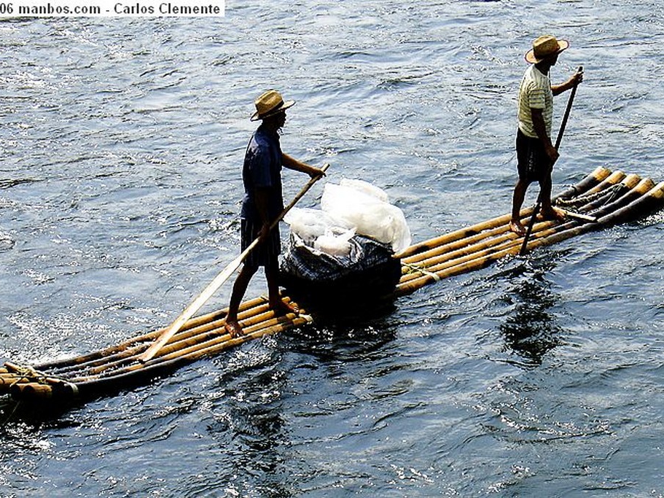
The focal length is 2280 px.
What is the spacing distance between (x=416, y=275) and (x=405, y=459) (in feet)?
15.2

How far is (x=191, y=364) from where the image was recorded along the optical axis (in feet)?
56.1

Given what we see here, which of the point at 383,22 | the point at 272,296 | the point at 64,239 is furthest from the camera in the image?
the point at 383,22

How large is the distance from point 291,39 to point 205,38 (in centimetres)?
171

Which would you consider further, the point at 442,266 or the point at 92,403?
the point at 442,266

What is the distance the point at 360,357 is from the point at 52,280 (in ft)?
15.3

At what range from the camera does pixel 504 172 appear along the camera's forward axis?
25.9m

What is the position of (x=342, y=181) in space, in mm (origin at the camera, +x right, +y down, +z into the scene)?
(91, -567, 19047)

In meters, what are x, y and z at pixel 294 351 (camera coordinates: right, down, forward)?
(-0.29, 0.79, 17.55)

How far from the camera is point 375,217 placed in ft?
60.0

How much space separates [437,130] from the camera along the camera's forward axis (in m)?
29.1

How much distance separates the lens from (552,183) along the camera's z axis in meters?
25.0

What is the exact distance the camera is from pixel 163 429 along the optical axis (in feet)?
51.8

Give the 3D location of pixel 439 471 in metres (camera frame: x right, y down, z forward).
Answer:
(0.71, 1.46, 14.97)

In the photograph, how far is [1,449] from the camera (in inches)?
598

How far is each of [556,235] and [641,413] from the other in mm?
5000

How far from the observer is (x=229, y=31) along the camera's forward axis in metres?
40.3

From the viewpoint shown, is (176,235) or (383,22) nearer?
(176,235)

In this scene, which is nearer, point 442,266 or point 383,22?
point 442,266

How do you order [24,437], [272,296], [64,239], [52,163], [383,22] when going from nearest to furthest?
[24,437] < [272,296] < [64,239] < [52,163] < [383,22]

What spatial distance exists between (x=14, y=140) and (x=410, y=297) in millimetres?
12024

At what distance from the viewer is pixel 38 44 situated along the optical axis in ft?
129

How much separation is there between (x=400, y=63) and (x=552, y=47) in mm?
15553
